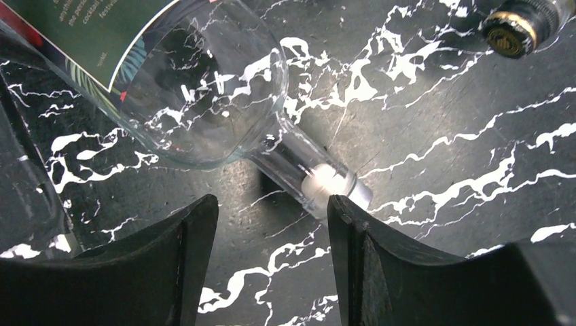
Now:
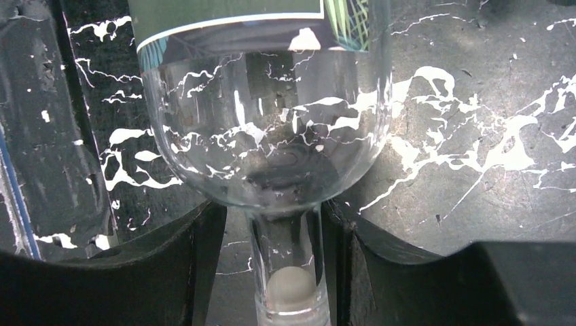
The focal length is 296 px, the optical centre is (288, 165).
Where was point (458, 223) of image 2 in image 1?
[340, 149]
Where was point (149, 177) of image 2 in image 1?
[93, 172]
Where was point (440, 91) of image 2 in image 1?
[299, 53]
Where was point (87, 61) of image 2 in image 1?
[20, 86]
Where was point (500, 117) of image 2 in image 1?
[346, 64]
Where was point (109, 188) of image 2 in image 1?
[58, 191]
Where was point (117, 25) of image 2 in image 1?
hidden
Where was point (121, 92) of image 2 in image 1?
[54, 105]
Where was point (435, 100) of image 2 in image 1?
[298, 60]
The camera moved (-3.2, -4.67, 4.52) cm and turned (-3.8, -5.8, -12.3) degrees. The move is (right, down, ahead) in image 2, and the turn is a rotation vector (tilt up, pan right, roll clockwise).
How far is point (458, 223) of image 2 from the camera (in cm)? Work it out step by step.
Match in image 1: (340, 149)
Lens distortion: small
With the camera's turn undone = (340, 149) rotated by (3.8, 5.8, 12.3) degrees = (376, 144)
Shift in x = 376 − 458 = -82 px
Pixels from centre = 376 − 288 = 88 px
Depth = (focal length × move right − pixels from centre × move ahead) / shift = (296 × (-3.2) − 88 × 4.52) / (-82) = (-947.2 − 397.76) / (-82) = -1344.96 / (-82) = 16.4 cm
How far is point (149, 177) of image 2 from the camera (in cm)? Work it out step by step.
Match in image 1: (93, 172)
Lens distortion: small
With the camera's turn undone = (93, 172) rotated by (3.8, 5.8, 12.3) degrees = (137, 116)
Shift in y = 116 − 177 = -61 px
Pixels from centre = 116 − 165 = -49 px
Depth = (focal length × move down − pixels from centre × move ahead) / shift = (296 × (-4.67) − (-49) × 4.52) / (-61) = (-1382.32 − (-221.48)) / (-61) = -1160.84 / (-61) = 19.0 cm
